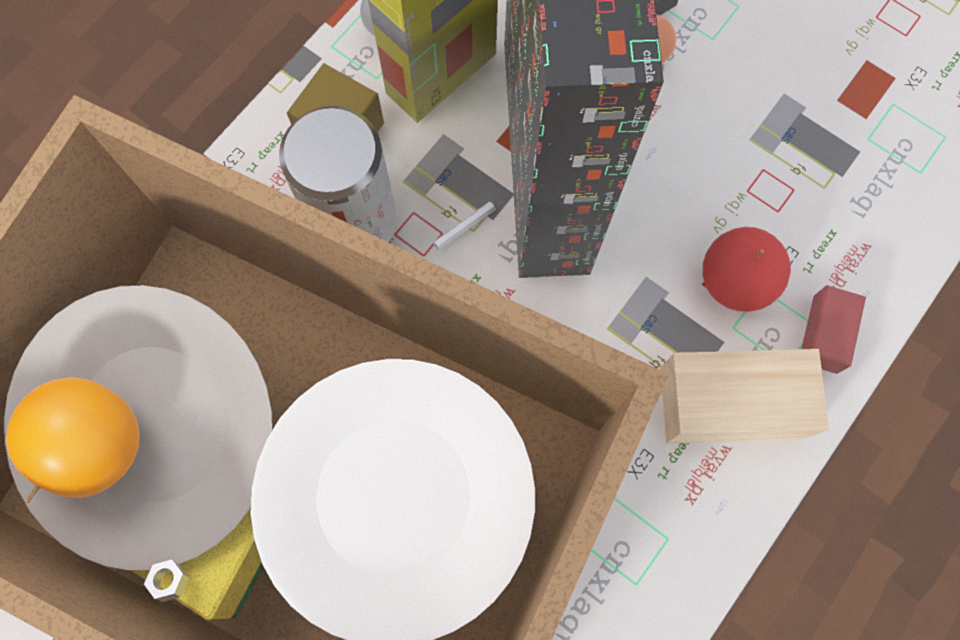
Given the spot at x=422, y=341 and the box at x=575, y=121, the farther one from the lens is the spot at x=422, y=341.
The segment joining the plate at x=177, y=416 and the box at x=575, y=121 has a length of 12 in.
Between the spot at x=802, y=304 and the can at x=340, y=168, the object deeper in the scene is the spot at x=802, y=304.
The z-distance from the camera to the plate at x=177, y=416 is 22 in.
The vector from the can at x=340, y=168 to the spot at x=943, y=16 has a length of 21 in.
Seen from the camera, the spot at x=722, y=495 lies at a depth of 25 in.
